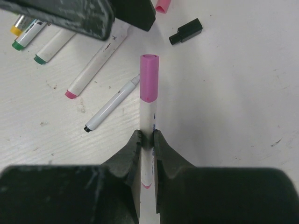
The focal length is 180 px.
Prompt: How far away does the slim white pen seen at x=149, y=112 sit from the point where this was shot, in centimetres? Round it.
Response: 13 centimetres

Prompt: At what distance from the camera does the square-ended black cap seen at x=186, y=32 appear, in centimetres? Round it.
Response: 18 centimetres

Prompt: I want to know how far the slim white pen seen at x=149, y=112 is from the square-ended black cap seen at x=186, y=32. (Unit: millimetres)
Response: 104 millimetres

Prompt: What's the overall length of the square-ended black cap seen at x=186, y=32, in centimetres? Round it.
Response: 3 centimetres

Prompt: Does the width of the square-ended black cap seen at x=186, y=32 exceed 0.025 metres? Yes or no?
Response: no

